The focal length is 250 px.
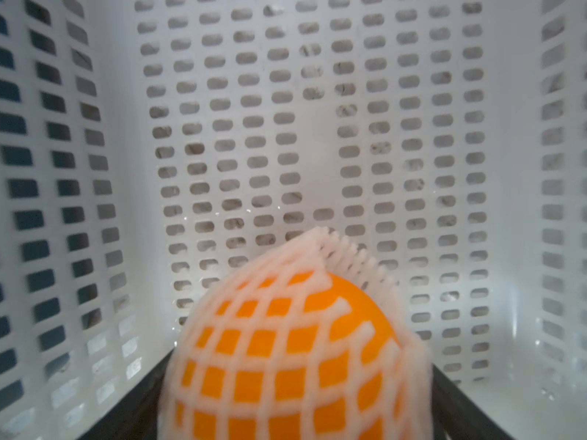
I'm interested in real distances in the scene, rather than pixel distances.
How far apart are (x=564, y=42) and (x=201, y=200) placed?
0.564ft

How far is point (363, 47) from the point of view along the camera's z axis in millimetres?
120

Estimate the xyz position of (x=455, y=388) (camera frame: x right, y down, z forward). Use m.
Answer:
(0.047, 0.045, 0.071)

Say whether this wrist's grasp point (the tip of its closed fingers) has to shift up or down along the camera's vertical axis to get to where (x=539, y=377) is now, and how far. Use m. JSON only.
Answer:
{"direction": "down", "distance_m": 0.024}

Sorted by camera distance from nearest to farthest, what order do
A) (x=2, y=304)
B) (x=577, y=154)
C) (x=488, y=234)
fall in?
(x=2, y=304), (x=577, y=154), (x=488, y=234)

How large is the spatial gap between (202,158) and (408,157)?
0.346ft

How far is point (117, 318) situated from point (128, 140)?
0.08 meters

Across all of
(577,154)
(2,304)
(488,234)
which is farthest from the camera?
(488,234)

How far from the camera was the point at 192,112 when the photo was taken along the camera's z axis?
4.93 inches

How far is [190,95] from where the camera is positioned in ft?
0.41

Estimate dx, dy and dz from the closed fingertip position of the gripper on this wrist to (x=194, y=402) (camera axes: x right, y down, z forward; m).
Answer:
(-0.028, -0.003, -0.027)

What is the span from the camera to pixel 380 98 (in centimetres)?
12.2

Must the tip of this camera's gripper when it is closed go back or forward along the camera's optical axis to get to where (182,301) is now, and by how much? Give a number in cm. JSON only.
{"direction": "forward", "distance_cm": 4.2}

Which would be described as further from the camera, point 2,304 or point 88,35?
point 88,35

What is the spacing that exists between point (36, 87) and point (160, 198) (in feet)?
0.19

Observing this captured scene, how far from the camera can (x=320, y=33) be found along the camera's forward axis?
0.12 meters

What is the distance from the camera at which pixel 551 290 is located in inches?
4.50

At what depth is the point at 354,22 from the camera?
11.9 cm

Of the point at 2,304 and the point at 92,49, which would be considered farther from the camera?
the point at 92,49

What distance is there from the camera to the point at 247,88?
0.12 m

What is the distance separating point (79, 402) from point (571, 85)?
231mm

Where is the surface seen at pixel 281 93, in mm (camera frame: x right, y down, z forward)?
(-6, -59, 123)

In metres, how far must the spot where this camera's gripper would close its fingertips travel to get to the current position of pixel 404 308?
0.07

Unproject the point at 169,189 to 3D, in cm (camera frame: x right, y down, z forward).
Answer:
(-6.5, -1.5, 13.0)

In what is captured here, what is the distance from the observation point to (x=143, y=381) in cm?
7.6

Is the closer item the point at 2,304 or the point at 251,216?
the point at 2,304

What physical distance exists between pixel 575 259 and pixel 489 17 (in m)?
0.11
